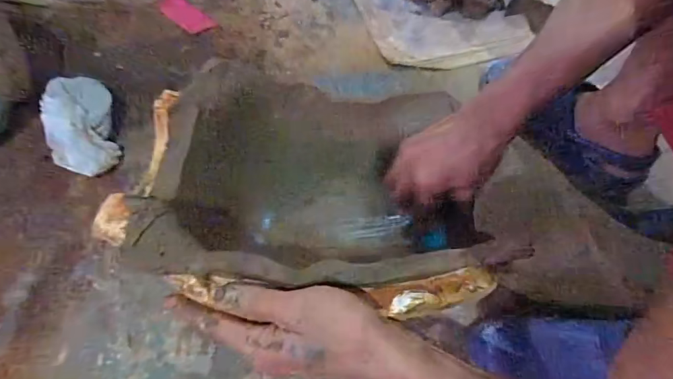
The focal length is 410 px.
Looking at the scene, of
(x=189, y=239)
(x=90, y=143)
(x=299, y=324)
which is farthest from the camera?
(x=90, y=143)

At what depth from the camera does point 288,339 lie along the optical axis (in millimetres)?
266

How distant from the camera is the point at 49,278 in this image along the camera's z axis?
0.478 metres

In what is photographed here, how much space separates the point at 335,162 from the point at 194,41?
348 millimetres

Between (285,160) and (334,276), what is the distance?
21.9cm

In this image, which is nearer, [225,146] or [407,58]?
[225,146]

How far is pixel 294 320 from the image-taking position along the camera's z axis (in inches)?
10.33

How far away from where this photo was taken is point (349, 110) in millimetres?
493

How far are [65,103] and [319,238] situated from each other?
1.176ft

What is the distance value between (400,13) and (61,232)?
0.626 m

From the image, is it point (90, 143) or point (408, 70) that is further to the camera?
point (408, 70)

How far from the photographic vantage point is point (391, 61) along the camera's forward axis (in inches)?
26.89

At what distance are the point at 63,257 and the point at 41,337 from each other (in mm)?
89

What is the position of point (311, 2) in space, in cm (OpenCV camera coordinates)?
(-4.5, -33.3, 73.6)

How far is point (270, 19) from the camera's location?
0.717 m

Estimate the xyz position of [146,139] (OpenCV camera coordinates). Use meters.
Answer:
(-0.275, -0.072, 0.593)

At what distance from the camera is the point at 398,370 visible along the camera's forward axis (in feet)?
0.864

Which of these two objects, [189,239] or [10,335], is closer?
[189,239]

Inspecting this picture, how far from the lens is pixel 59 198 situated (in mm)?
527

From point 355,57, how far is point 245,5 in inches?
8.86

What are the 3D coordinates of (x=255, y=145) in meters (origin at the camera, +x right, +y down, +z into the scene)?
(-0.096, -0.052, 0.487)

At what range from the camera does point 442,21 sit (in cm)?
72.6

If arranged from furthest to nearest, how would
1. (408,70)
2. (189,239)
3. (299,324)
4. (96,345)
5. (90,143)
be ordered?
1. (408,70)
2. (90,143)
3. (96,345)
4. (189,239)
5. (299,324)
